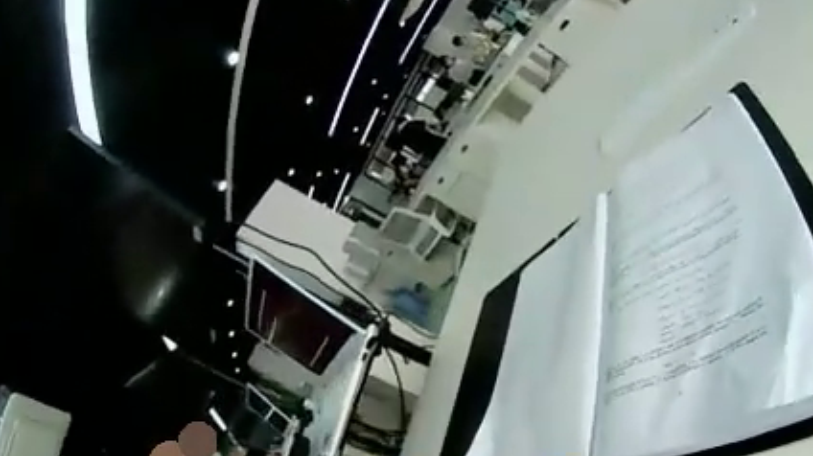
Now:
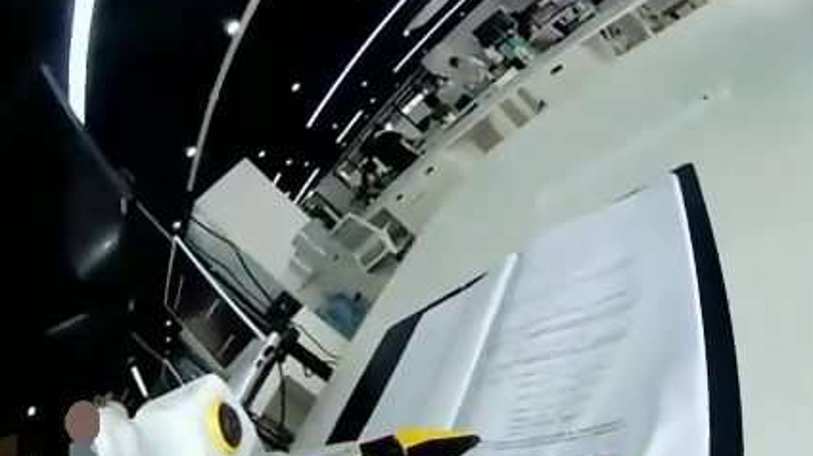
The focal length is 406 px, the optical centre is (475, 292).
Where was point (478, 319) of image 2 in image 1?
[589, 257]
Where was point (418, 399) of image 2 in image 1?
[550, 345]
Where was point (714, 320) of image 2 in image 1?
[809, 206]
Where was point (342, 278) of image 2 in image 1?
[400, 273]
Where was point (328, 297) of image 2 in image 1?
[391, 294]
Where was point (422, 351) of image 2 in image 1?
[535, 304]
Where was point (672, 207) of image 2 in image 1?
[740, 122]
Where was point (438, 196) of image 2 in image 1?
[482, 170]
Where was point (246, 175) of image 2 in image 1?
[281, 195]
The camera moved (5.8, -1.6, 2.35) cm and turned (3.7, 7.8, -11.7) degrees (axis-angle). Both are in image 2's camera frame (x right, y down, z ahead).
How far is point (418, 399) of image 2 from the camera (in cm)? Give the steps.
In image 1: (550, 345)
Lens distortion: small
Without the rotation = (550, 345) rotated by (-3.7, -7.8, 11.7) degrees = (480, 379)
Shift in x = 480 - 418 = 62 px
Pixels from centre = 480 - 475 = 5 px
Depth = (focal length * move right - pixels from centre * move ahead) / shift = (406 * 5.8 - 5 * 2.35) / 62 = (2354.8 - 11.75) / 62 = 2343.05 / 62 = 37.8 cm
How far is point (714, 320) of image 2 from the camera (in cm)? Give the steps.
In image 1: (809, 206)
Lens distortion: too large to triangulate
Estimated depth ~ 18.8 cm
